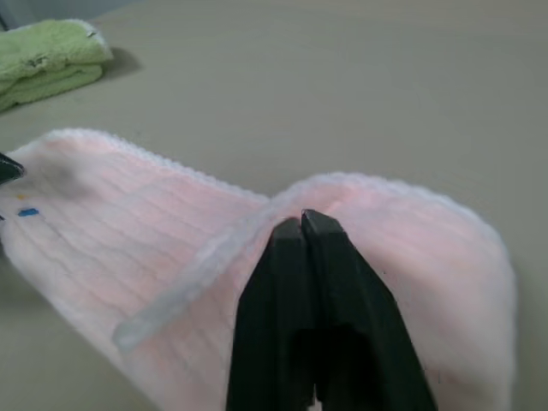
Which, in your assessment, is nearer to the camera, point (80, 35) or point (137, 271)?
point (137, 271)

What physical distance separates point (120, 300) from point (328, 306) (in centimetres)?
14.4

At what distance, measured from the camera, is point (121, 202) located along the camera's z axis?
0.745 ft

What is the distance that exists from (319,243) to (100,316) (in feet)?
0.478

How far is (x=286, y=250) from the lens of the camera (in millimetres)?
73

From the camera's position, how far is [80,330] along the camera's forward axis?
16.8 centimetres

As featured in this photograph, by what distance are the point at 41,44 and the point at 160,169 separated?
10.81 inches

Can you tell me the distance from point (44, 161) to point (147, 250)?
0.158m

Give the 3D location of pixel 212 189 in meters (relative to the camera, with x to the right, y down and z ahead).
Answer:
(-0.037, -0.010, 0.223)

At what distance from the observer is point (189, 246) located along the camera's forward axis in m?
0.188

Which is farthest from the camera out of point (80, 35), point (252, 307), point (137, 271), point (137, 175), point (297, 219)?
point (80, 35)

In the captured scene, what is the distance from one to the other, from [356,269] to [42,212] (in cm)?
24.3

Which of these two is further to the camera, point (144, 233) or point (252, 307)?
point (144, 233)

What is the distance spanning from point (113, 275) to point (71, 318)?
0.094 ft

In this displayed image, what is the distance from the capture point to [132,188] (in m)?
0.238

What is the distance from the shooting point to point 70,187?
0.250m

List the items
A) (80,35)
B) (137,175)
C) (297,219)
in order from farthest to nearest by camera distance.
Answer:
(80,35), (137,175), (297,219)

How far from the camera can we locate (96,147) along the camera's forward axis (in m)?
0.286

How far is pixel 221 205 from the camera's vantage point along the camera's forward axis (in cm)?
21.0

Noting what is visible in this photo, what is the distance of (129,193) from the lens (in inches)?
9.18

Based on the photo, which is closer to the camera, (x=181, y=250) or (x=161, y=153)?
(x=181, y=250)

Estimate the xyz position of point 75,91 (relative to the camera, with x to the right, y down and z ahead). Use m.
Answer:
(-0.234, -0.138, 0.404)

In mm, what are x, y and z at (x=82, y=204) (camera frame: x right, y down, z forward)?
(-130, -1, 234)
